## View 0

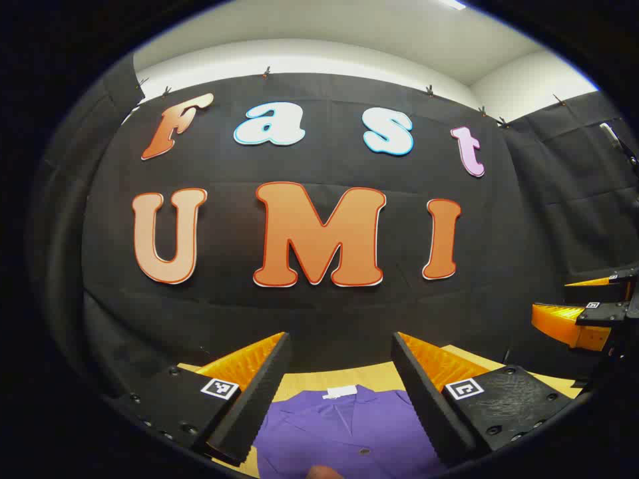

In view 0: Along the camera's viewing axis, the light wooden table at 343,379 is 59.3 centimetres out.
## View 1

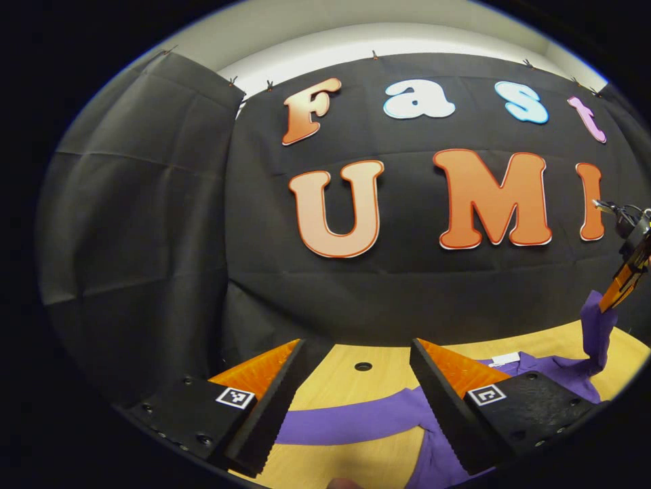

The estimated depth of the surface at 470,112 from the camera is 47.3 centimetres.
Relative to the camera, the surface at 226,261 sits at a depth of 91.4 centimetres.
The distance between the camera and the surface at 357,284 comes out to 72.9 centimetres.
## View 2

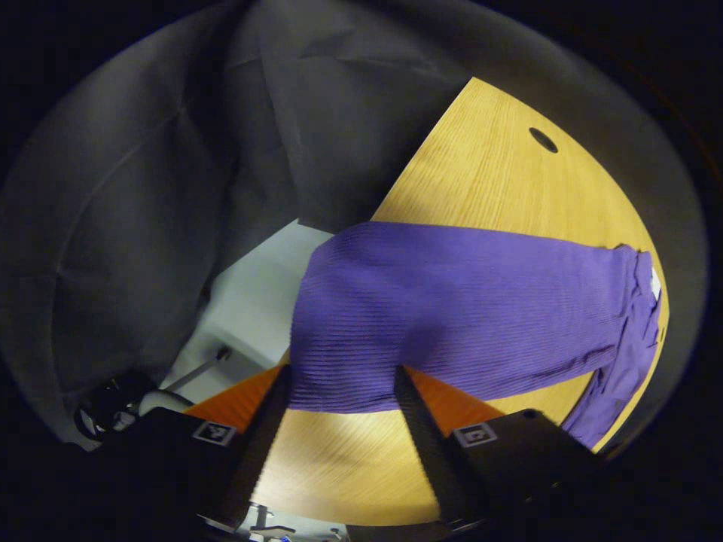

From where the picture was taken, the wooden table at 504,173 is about 20.7 centimetres away.
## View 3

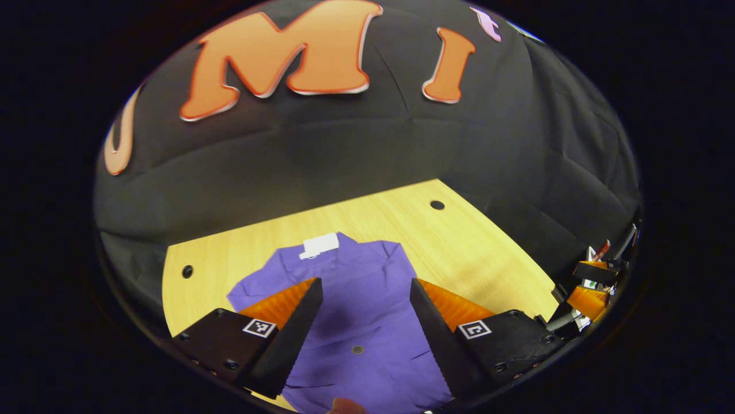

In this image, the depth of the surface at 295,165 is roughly 40.6 centimetres.
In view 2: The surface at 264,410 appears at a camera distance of 7.9 centimetres.
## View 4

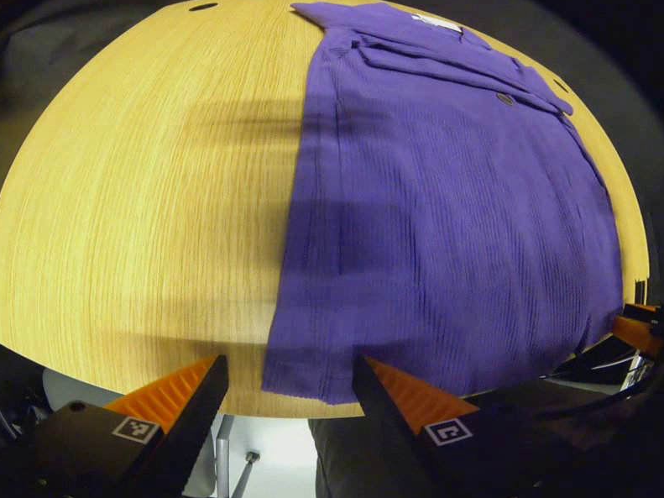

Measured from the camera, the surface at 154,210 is 15.2 centimetres away.
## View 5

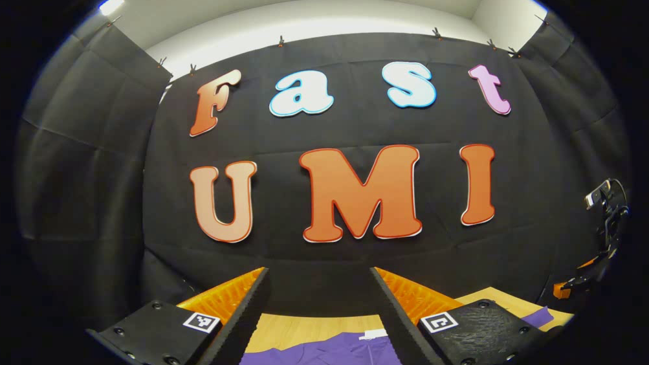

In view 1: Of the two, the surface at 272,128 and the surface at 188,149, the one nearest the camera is the surface at 188,149.
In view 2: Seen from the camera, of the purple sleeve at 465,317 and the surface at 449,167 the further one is the surface at 449,167.
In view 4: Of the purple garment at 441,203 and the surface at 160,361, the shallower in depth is the surface at 160,361.
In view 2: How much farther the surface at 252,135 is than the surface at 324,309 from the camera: 33.3 centimetres.
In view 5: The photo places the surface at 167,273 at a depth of 70.7 centimetres.
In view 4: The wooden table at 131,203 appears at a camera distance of 15.1 centimetres.
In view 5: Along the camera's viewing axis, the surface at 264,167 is 72.1 centimetres out.
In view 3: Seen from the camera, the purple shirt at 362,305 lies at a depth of 34.1 centimetres.
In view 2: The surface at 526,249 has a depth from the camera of 17.3 centimetres.
